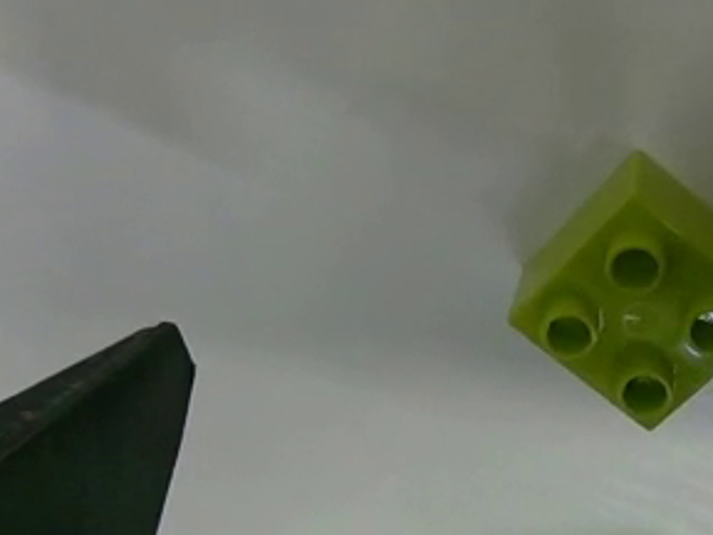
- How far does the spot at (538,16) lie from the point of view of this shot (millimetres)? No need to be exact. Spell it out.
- one hundred fifty millimetres
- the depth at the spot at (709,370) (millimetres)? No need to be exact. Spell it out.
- one hundred fifty-two millimetres
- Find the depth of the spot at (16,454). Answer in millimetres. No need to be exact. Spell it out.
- one hundred three millimetres
